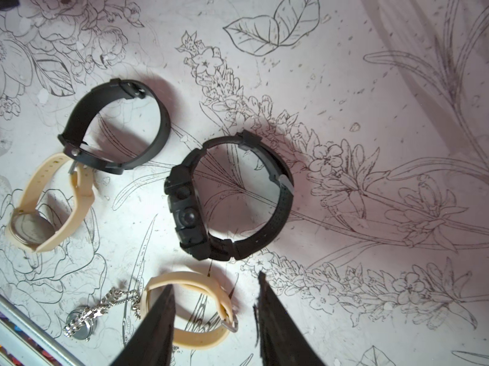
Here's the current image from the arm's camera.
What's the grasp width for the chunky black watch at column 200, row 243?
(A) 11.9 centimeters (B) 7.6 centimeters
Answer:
(B)
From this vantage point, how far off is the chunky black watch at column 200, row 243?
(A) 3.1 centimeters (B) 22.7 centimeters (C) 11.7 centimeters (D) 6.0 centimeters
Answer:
(C)
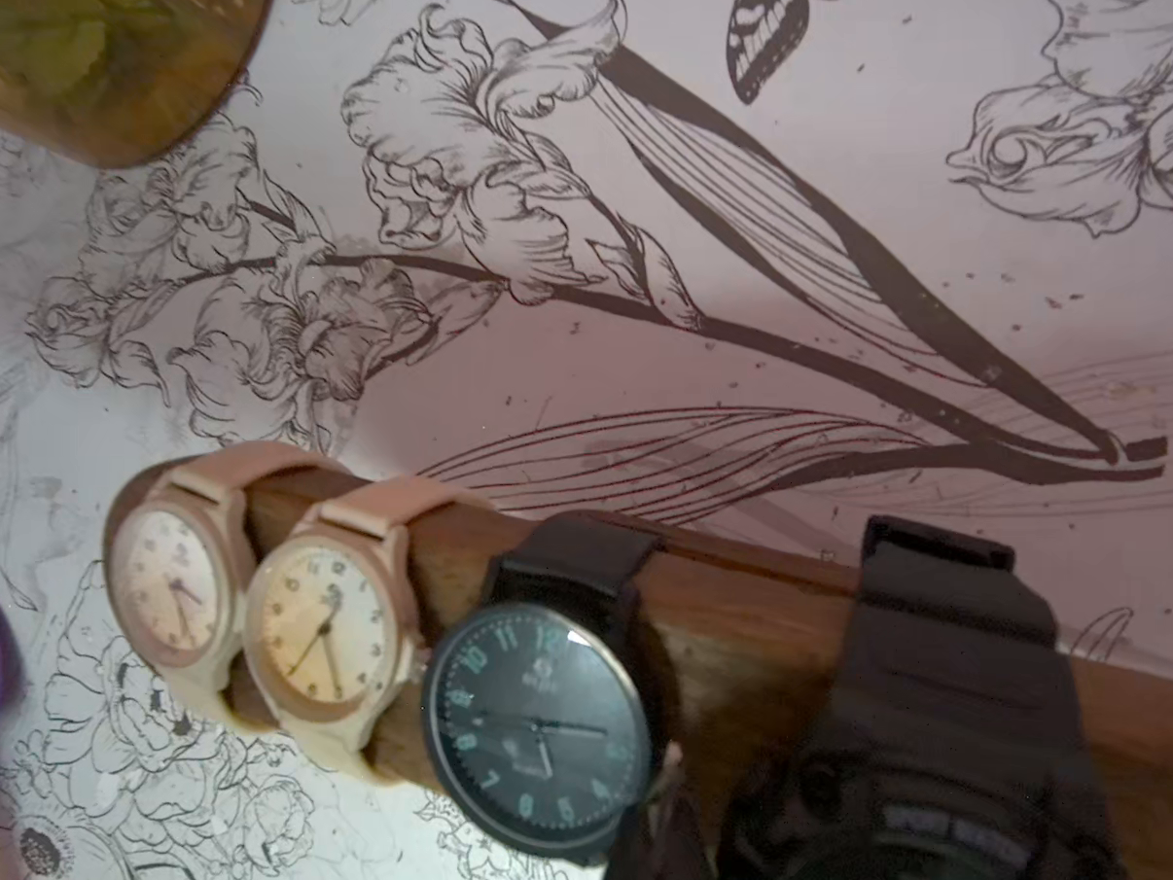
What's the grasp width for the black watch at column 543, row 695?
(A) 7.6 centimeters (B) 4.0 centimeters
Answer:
(B)
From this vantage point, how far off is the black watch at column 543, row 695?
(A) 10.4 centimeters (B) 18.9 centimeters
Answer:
(A)
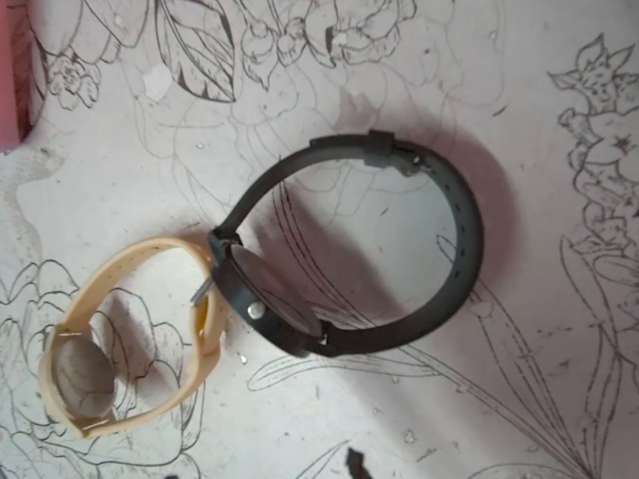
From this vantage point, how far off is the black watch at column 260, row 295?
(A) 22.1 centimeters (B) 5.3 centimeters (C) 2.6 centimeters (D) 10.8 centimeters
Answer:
(D)
